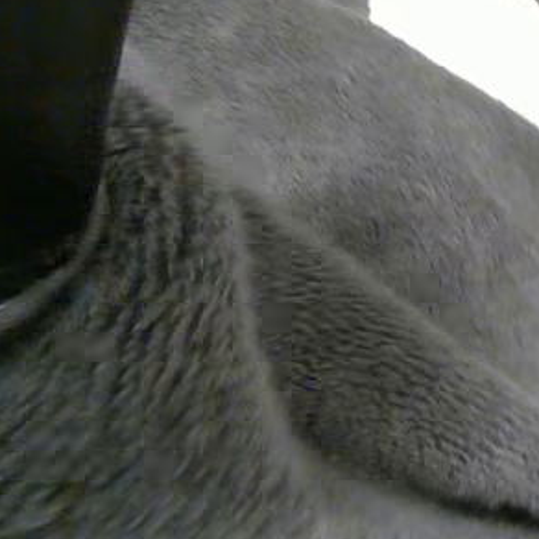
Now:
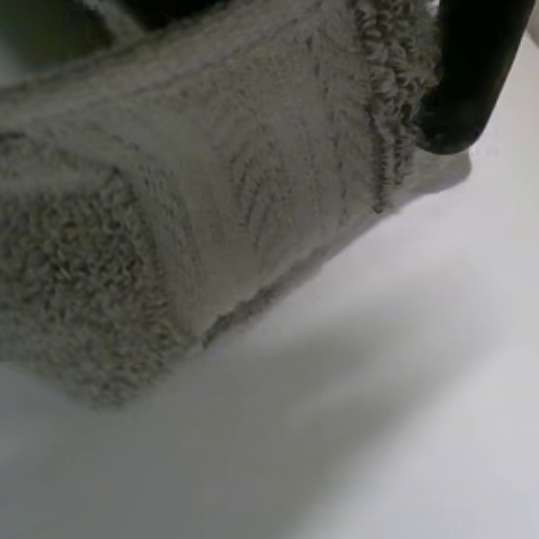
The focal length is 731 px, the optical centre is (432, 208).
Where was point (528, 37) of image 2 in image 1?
out of view
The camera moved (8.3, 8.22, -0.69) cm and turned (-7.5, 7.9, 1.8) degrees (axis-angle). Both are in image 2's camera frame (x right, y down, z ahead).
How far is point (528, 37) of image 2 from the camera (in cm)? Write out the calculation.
Same point in image 1: out of view, so can't triangulate
Depth by eye ≈ 70.4 cm
